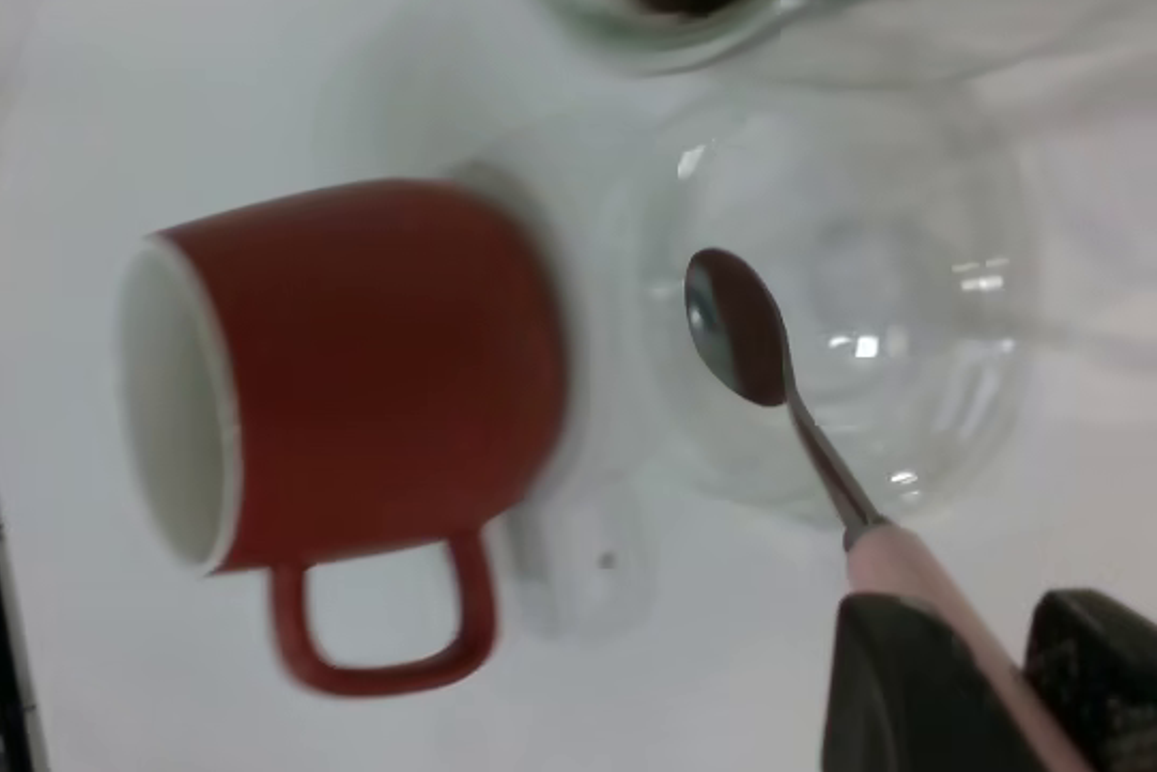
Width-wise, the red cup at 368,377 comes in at 4.2 inches.
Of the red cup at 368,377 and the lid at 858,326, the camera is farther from the red cup.
